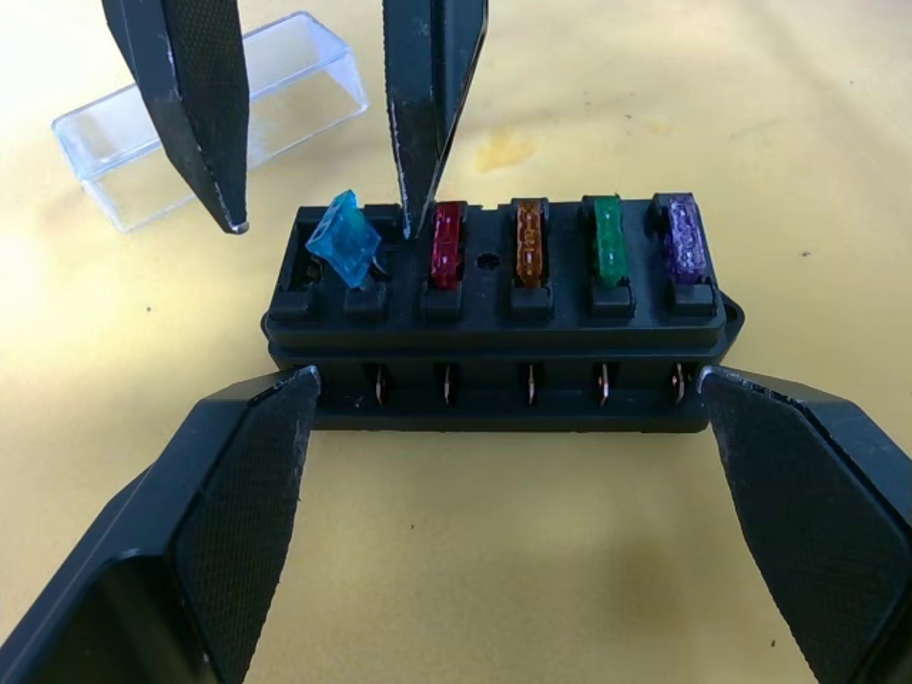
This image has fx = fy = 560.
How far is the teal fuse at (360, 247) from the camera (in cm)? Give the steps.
True size ≈ 1.7 cm
Opposite edges: (323, 214), (384, 268)
Apparent size = sqrt((384 - 323)^2 + (268 - 214)^2) = 81 px
Distance = focal length * true size / apparent size = 560 * 1.7 / 81 = 11.8 cm
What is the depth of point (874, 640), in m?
0.061
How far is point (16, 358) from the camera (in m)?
0.154
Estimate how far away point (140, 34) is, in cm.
9.3
